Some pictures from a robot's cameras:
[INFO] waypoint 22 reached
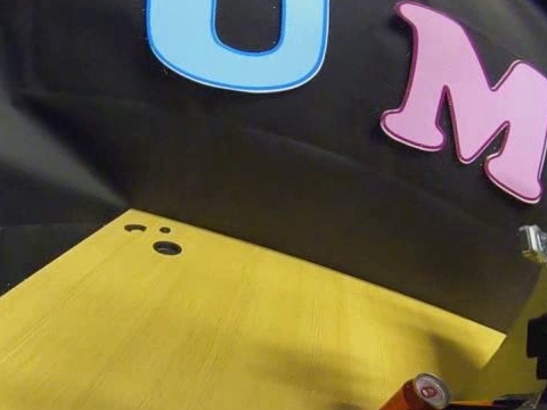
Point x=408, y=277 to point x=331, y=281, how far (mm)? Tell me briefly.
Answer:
Looks like 178 mm.
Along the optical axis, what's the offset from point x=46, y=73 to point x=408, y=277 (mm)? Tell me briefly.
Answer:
Something like 139 mm.
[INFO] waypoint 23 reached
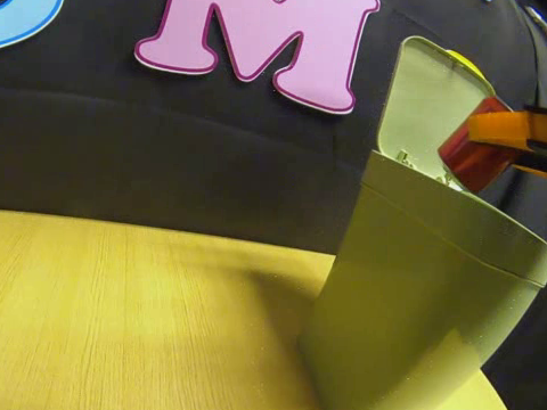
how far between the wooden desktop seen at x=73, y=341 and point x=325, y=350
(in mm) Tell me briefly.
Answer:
Just about 291 mm.
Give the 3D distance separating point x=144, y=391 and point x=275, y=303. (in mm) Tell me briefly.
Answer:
Close to 292 mm.
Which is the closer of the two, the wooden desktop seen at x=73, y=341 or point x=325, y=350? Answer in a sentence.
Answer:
The nearer one is the wooden desktop seen at x=73, y=341.
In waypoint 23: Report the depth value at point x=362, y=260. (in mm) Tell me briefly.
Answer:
389 mm, roughly.
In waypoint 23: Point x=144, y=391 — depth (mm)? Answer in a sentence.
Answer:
It's about 287 mm away.
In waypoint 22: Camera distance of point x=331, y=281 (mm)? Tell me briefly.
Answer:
Around 740 mm.
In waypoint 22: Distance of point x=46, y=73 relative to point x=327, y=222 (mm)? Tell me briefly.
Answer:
About 642 mm apart.
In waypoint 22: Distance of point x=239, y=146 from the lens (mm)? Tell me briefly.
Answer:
665 mm.
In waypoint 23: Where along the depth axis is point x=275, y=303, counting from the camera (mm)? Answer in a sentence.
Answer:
I'd say 552 mm.
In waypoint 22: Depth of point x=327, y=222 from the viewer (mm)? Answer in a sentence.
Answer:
I'd estimate 717 mm.
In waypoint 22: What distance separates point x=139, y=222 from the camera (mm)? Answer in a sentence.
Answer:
I'd estimate 755 mm.
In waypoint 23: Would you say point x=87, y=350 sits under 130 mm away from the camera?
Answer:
no
